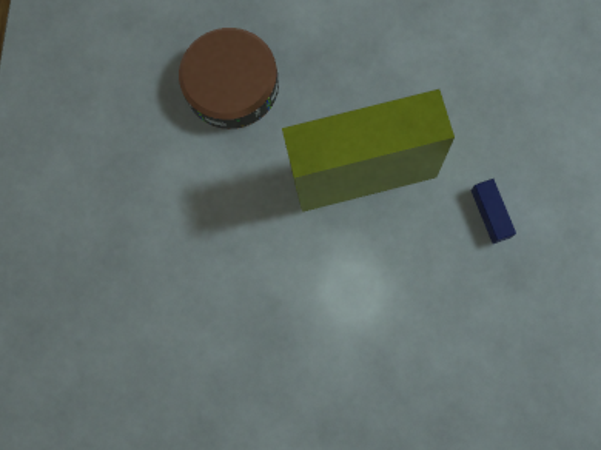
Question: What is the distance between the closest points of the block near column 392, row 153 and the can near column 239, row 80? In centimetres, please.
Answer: about 5.3 cm

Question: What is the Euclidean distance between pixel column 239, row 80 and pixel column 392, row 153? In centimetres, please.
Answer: about 17.4 cm

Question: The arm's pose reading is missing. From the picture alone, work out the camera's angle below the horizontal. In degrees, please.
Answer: about 78°

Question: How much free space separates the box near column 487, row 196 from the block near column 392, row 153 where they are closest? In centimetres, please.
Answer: about 3.1 cm

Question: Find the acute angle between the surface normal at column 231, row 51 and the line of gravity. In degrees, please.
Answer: about 0°

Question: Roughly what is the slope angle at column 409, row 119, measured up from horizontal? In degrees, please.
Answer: about 0°

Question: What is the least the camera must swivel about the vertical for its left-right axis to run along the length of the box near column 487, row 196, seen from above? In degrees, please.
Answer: about 71°

